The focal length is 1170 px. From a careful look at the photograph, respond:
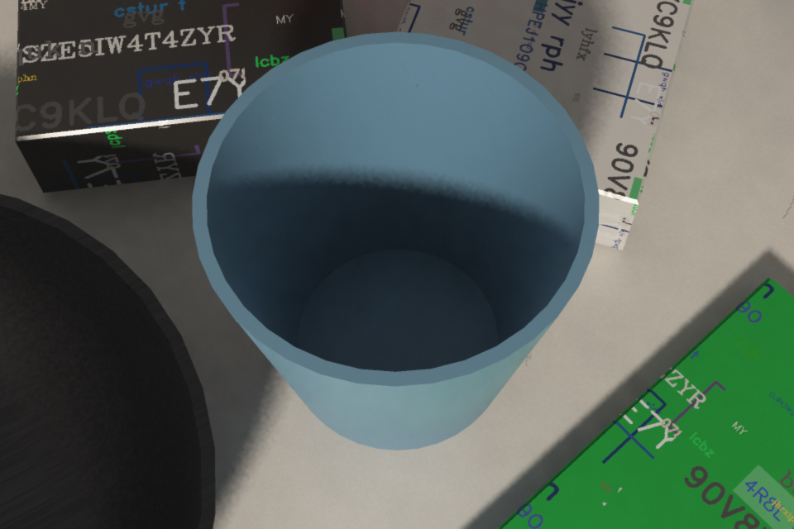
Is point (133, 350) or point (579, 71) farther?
point (579, 71)

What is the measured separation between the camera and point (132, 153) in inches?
12.70

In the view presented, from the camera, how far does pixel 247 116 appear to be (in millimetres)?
255

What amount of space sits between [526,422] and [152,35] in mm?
147

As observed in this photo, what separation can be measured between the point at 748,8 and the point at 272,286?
0.180 metres

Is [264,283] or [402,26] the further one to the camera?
[402,26]

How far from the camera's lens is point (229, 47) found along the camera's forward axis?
1.059 ft

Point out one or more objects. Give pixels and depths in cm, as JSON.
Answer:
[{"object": "cup", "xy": [395, 228], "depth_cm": 31.5}]

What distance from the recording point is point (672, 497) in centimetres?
28.5

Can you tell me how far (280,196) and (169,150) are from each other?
0.057 meters

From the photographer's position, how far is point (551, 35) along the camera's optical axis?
32.6 cm

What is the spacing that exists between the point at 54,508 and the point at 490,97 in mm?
146

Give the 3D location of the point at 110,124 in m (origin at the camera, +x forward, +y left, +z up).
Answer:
(0.312, 0.076, 0.037)

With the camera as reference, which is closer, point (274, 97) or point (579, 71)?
point (274, 97)

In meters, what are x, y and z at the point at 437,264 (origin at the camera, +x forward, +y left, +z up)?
(0.320, -0.011, 0.000)

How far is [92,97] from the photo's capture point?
316 millimetres

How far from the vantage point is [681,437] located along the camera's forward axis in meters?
0.291

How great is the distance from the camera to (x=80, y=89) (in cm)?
31.7
